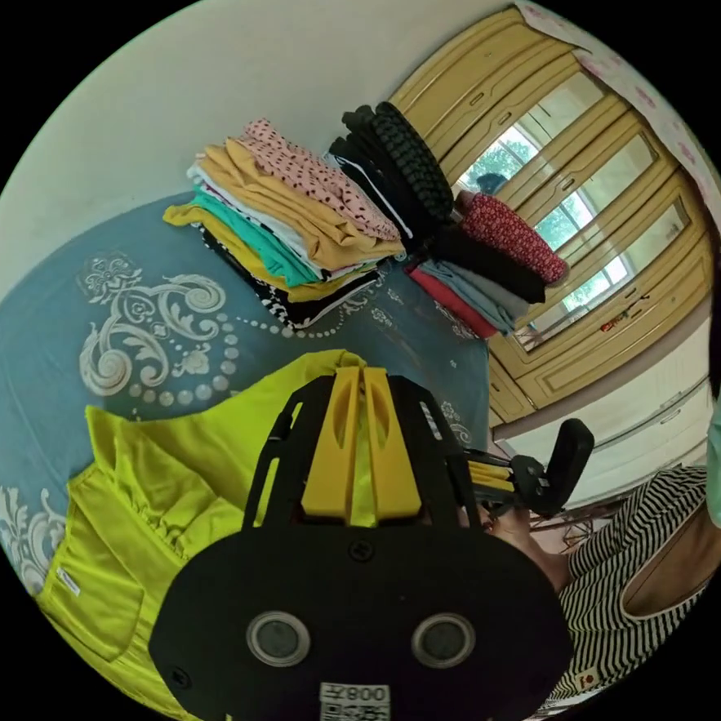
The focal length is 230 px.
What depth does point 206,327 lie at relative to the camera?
35.3 centimetres

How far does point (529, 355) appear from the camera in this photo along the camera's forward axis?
4.658ft

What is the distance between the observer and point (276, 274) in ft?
1.309

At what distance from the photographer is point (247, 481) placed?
0.840 ft

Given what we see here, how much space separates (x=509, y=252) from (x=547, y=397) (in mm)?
1484

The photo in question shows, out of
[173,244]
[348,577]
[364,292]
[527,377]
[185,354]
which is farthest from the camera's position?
[527,377]

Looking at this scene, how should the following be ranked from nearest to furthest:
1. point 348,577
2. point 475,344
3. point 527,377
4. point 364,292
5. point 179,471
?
1. point 348,577
2. point 179,471
3. point 364,292
4. point 475,344
5. point 527,377

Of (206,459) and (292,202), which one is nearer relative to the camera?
(206,459)

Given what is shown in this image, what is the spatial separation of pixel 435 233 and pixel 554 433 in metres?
1.988

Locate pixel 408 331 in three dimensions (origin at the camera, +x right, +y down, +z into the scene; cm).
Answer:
(14.4, -8.7, 67.5)

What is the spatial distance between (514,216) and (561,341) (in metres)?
1.073

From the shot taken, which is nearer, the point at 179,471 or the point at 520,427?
the point at 179,471

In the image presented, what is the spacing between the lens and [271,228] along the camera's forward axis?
1.138 feet

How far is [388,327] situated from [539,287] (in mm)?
668

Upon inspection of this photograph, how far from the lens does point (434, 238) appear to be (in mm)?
793

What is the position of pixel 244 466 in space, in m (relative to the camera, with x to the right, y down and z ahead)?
(-0.158, 0.141, 0.266)

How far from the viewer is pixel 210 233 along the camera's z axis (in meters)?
0.413

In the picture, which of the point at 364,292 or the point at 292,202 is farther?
the point at 364,292

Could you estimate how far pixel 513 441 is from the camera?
179.0 cm

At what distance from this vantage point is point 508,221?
0.670 metres

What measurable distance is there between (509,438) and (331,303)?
2.105m

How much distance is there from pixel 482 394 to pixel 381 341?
42.6cm

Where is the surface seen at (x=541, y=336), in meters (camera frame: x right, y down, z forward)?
(1.293, -0.201, 1.341)
